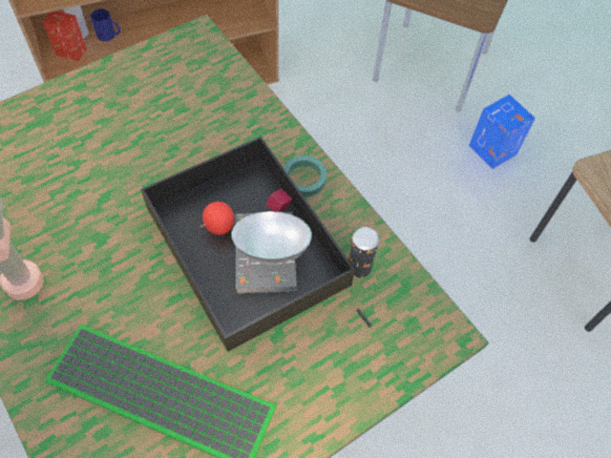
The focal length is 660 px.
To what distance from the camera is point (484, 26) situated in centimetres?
242.1

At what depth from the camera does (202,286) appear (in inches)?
55.52

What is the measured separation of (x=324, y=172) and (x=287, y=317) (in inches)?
14.65

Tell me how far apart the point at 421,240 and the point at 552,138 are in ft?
2.54

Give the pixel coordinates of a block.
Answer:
[279,201]

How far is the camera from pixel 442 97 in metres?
2.85

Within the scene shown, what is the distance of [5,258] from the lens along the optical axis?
49.06 inches

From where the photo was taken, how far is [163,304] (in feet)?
4.56

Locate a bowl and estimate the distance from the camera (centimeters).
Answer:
[271,237], 145.0 centimeters

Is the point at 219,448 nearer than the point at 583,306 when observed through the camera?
Yes

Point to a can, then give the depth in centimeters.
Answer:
(363, 251), 133.1 centimeters

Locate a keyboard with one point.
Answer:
[161, 395]

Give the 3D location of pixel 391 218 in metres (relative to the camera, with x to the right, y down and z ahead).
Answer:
(0.329, -0.042, 2.525)

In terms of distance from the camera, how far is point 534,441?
210.9cm

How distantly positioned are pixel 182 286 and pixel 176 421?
0.949 feet

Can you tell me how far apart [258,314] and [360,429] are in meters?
0.31

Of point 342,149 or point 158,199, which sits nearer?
point 158,199

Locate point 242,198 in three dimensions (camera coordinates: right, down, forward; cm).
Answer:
(-14.6, -6.9, 152.9)

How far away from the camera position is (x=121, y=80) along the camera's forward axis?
170.8cm

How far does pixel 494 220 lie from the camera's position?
2.53 m

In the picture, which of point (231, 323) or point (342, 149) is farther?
point (342, 149)
